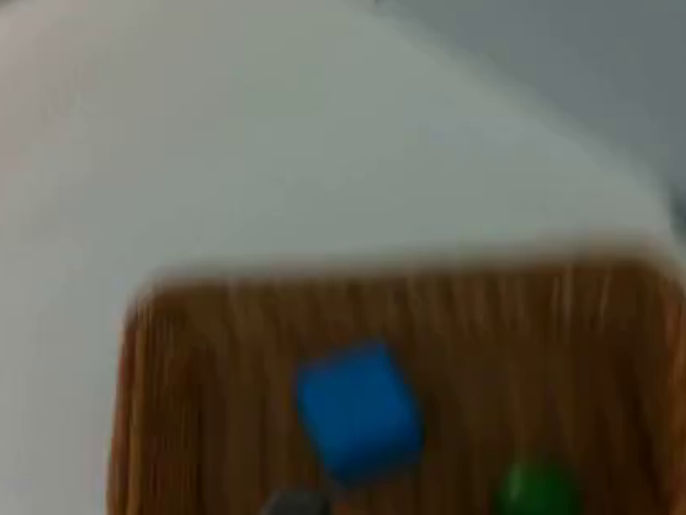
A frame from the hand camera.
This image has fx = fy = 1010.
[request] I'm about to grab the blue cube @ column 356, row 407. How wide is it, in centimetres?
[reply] It measures about 5.2 cm.
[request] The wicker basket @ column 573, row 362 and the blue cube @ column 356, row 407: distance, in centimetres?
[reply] roughly 13.6 cm
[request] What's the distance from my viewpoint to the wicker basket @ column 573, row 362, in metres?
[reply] Approximately 0.556 m.
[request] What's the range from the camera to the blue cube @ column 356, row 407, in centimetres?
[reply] Close to 49.0 cm.
